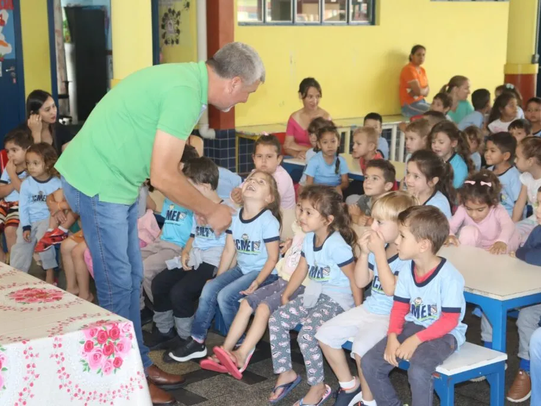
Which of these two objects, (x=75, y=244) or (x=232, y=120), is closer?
(x=75, y=244)

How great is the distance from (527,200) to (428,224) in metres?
1.99

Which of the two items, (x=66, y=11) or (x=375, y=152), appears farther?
(x=66, y=11)

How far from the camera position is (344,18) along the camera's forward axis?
31.5 ft

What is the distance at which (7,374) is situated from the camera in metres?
2.21

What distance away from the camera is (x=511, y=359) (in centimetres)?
413

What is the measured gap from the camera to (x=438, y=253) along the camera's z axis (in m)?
3.72

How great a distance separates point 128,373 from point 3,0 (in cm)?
722

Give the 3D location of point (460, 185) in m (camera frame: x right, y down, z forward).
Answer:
(1.25, -0.12, 5.11)

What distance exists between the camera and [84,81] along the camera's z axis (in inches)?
368

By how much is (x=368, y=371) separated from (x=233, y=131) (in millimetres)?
5865

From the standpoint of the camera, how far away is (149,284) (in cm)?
450

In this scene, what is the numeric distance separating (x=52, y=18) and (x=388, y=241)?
674 centimetres

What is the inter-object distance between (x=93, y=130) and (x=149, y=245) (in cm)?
165

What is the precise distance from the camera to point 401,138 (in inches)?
361

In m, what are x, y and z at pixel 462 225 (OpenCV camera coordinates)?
(1.05, 0.13, 4.25)

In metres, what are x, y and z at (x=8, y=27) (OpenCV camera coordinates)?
(-2.92, -1.95, 8.71)

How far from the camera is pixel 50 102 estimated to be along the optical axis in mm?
6248

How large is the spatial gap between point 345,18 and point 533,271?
6690 mm

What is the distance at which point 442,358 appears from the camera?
3018 millimetres

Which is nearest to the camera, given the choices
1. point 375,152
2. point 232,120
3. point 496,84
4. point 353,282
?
point 353,282

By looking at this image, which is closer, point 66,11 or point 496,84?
point 66,11

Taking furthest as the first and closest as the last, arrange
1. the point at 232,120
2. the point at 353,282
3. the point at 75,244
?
the point at 232,120 → the point at 75,244 → the point at 353,282
